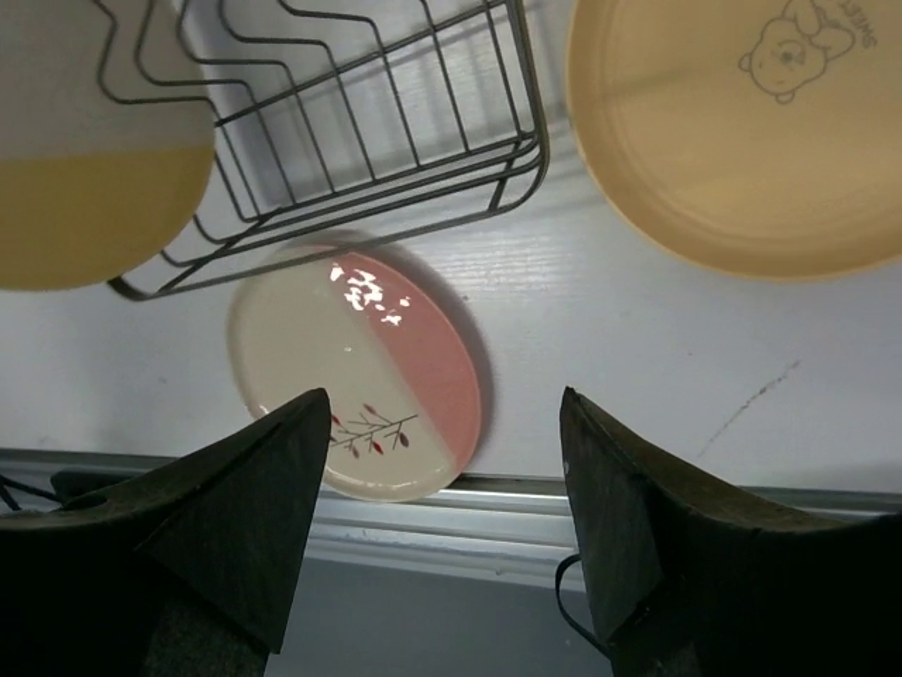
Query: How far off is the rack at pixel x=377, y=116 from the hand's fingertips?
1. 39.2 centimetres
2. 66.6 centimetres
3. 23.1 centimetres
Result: 3.
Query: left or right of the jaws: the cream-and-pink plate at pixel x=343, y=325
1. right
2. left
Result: 2.
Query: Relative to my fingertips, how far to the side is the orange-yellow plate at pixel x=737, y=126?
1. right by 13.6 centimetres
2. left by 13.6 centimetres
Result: 1.
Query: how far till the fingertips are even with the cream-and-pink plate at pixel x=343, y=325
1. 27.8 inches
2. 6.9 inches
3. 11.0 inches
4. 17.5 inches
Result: 2.
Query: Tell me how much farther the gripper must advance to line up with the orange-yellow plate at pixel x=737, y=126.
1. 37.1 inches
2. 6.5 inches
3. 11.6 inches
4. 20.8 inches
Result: 2.
